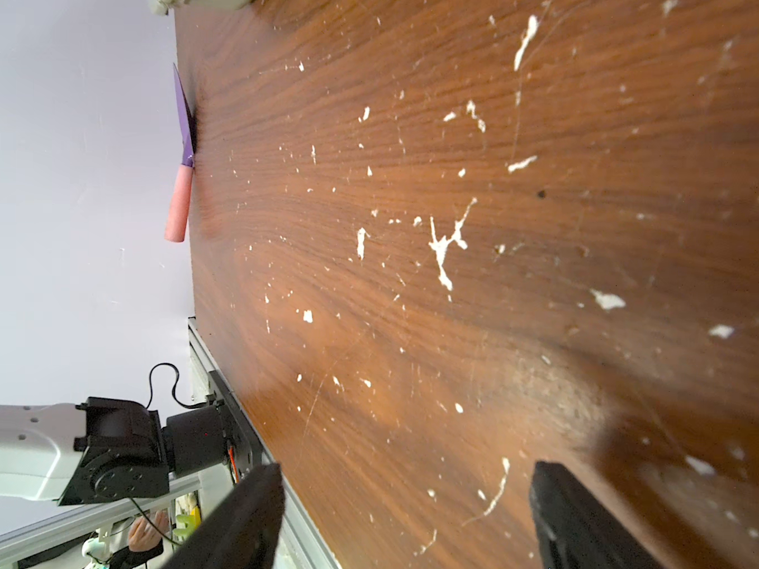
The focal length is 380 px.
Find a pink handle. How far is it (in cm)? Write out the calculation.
Location: (181, 190)
Endpoints: (174, 241), (184, 165)
Apparent span = √((184 − 174)² + (241 − 165)²) = 77 px
Real span ≈ 10.0 cm
Depth = focal length × real span / apparent span = 380 × 10.0 / 77 = 49.4 cm
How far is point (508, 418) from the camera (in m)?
0.122
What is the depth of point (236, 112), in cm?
33.1
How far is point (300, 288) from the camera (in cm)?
24.9
